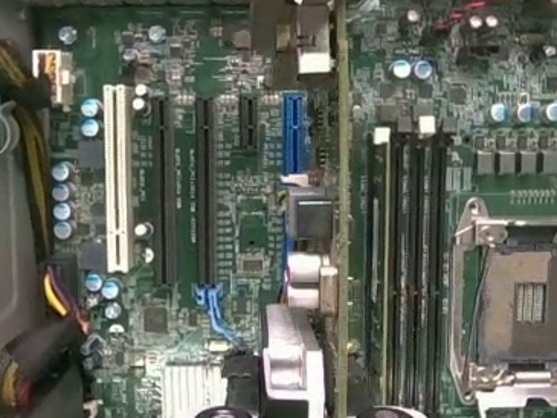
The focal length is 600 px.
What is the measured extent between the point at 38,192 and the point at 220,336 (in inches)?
4.31

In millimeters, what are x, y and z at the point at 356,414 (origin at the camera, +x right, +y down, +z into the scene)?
(15, 40, 119)

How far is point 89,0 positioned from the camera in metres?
0.266

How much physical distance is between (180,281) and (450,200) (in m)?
0.136

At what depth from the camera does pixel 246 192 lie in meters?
0.288

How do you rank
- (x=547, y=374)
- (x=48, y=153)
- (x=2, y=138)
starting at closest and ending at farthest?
(x=2, y=138) < (x=48, y=153) < (x=547, y=374)

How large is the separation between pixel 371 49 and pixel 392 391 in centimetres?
16.5

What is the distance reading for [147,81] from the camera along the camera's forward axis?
0.280 meters

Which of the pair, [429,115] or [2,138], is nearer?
[2,138]

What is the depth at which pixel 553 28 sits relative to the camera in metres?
0.285

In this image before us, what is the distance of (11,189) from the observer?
10.11 inches

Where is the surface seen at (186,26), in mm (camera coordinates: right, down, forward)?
(-43, -86, 278)

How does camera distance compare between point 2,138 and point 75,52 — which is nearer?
point 2,138

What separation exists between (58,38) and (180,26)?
5.8cm

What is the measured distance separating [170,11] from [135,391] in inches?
7.25

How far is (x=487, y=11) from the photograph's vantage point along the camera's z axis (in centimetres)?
27.9

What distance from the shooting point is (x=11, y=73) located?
21.1 centimetres

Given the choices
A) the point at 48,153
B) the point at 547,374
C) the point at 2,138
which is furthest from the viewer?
the point at 547,374

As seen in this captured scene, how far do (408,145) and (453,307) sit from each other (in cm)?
8.3

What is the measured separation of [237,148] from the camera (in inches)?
11.21

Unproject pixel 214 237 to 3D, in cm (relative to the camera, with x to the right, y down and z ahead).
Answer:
(-3.0, 1.3, 28.2)

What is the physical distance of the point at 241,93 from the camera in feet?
0.924

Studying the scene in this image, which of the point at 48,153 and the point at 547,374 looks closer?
the point at 48,153
